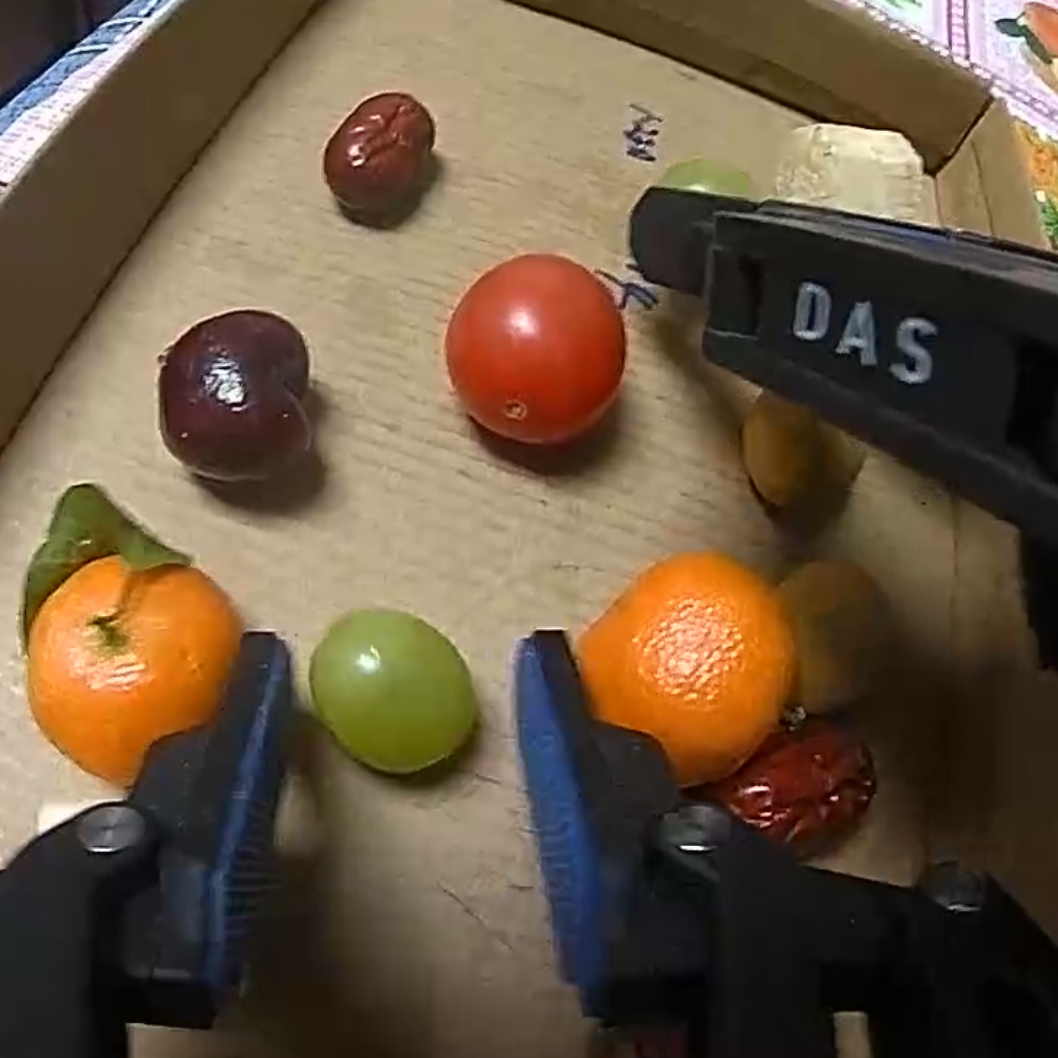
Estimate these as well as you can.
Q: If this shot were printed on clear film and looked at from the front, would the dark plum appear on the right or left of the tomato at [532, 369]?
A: left
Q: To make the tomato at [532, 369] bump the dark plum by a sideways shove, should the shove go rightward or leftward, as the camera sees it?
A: leftward
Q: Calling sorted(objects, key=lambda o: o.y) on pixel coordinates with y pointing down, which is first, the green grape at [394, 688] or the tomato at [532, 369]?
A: the tomato
